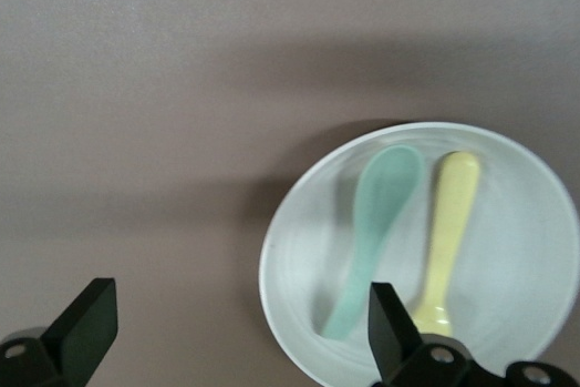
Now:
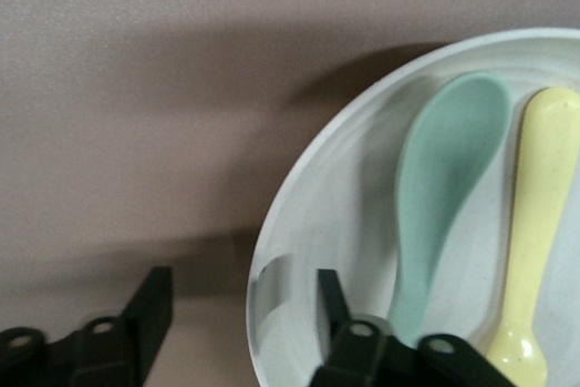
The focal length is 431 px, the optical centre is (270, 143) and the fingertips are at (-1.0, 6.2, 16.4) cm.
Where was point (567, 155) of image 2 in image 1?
[466, 195]
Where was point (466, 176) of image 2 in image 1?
[396, 202]
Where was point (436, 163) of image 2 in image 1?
[377, 193]
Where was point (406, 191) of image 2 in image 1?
[359, 207]
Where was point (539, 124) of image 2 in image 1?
[448, 174]
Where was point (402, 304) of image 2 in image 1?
[356, 276]
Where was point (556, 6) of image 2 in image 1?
[467, 108]
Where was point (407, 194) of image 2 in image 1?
[360, 209]
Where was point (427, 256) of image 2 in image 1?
[372, 249]
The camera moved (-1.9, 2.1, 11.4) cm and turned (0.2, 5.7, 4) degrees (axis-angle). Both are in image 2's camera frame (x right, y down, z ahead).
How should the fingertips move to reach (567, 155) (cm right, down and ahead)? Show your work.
In image 1: (466, 195)
Lens distortion: small
Without the rotation = (466, 195) rotated by (-0.2, -5.7, -4) degrees = (419, 183)
Shift in x = 419 − 567 = -148 px
Pixels from centre = 419 − 270 = 149 px
Depth = (focal length × move right − pixels from centre × move ahead) ÷ shift = (431 × (-1.9) − 149 × 11.4) ÷ (-148) = (-818.9 − 1698.6) ÷ (-148) = -2517.5 ÷ (-148) = 17.0 cm
Right of the camera ≈ 11.9 cm
Down from the camera ≈ 0.5 cm
From the fingertips = (right, down, depth) − fingertips = (11.9, 0.5, 17.0) − (-1.0, 6.2, 16.4) = (12.9, -5.7, 0.6) cm
Is that point where the fingertips would close? no
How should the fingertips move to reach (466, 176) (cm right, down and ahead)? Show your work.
In image 1: (396, 202)
Lens distortion: small
Without the rotation = (396, 202) rotated by (-0.2, -5.7, -4) degrees = (354, 195)
Shift in x = 354 − 466 = -112 px
Pixels from centre = 354 − 270 = 84 px
Depth = (focal length × move right − pixels from centre × move ahead) ÷ shift = (431 × (-1.9) − 84 × 11.4) ÷ (-112) = (-818.9 − 957.6) ÷ (-112) = -1776.5 ÷ (-112) = 15.9 cm
Right of the camera = (x − centre x) × depth ÷ focal length = (466 − 270) × 15.9 ÷ 431 = 7.2 cm
Down from the camera = (y − centre y) × depth ÷ focal length = (176 − 143) × 15.9 ÷ 431 = 1.2 cm
From the fingertips = (right, down, depth) − fingertips = (7.2, 1.2, 15.9) − (-1.0, 6.2, 16.4) = (8.2, -5.0, -0.5) cm
Is that point where the fingertips would close? no
